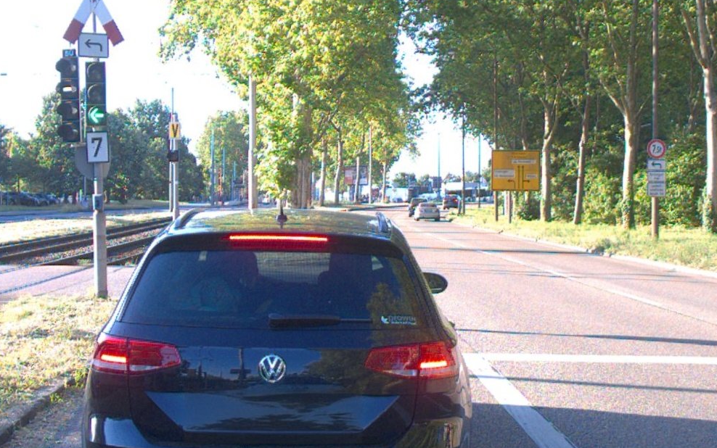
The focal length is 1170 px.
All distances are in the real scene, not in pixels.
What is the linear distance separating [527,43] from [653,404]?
5689 centimetres

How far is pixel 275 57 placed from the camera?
4150cm

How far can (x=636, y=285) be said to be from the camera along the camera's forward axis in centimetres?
2224

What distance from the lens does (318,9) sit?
111ft

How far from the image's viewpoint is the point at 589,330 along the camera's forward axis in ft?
47.4

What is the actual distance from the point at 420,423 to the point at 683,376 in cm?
650

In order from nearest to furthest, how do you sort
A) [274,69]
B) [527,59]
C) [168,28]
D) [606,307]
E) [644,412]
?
[644,412] → [606,307] → [274,69] → [168,28] → [527,59]

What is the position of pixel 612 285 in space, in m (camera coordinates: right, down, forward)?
(4.80, 1.11, 22.31)

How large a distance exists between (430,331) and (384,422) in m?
0.40

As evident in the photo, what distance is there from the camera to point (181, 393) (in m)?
4.78

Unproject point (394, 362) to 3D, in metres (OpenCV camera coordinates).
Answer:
(0.14, 0.54, 4.79)

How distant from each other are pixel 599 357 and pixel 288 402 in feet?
24.5

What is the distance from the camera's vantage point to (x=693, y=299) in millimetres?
19532

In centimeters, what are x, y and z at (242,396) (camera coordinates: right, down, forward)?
(-46, 65, 464)

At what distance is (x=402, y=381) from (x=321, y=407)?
344mm

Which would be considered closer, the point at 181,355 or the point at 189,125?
the point at 181,355

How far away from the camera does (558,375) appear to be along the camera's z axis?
10445 millimetres

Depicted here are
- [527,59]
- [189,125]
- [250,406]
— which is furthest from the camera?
[527,59]

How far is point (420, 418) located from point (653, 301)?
1472 cm

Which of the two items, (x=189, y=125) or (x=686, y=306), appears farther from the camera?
(x=189, y=125)

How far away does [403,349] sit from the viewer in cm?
477

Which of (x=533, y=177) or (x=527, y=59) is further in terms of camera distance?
(x=527, y=59)

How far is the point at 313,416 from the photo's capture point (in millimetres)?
4747
